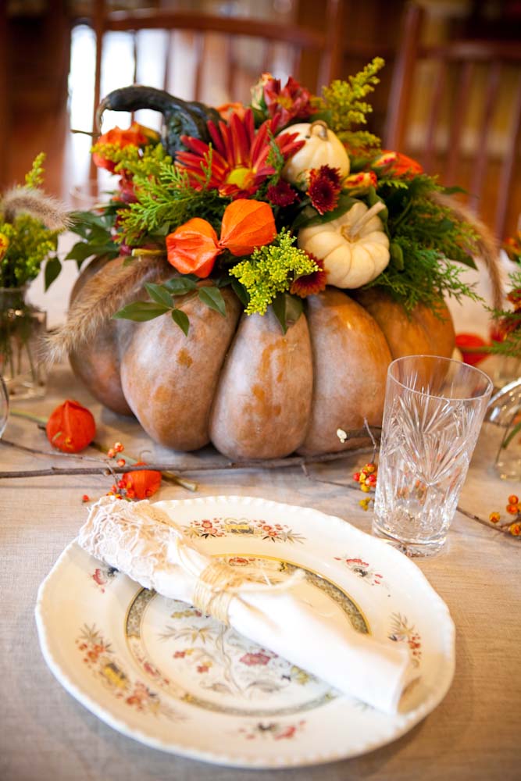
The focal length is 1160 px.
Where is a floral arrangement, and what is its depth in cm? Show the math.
Location: (278, 205)
Endpoints: (75, 214), (478, 230)
Size in the image = √((478 − 75)² + (230 − 214)²) = 403 px
Actual size ≈ 34.0 cm
Depth = focal length × actual size ÷ size in the image = 1160 × 34.0 ÷ 403 = 97.9 cm
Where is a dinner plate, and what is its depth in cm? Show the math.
Location: (223, 668)
Endpoints: (42, 646), (451, 636)
Size in the image = √((451 − 42)² + (646 − 636)²) = 409 px
Actual size ≈ 26.7 cm
Depth = focal length × actual size ÷ size in the image = 1160 × 26.7 ÷ 409 = 75.7 cm
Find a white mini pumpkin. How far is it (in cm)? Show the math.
Location: (349, 246)
Endpoints: (301, 248), (388, 239)
Size in the image = √((388 − 301)² + (248 − 239)²) = 87 px
Actual size ≈ 7.3 cm
Depth = focal length × actual size ÷ size in the image = 1160 × 7.3 ÷ 87 = 97.3 cm
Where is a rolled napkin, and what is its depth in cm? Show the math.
Location: (246, 602)
Endpoints: (89, 515), (403, 689)
Size in the image = √((403 − 89)² + (689 − 515)²) = 359 px
Actual size ≈ 23.4 cm
Depth = focal length × actual size ÷ size in the image = 1160 × 23.4 ÷ 359 = 75.6 cm
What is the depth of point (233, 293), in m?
0.964
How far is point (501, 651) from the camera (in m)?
0.803
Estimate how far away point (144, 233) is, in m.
0.979
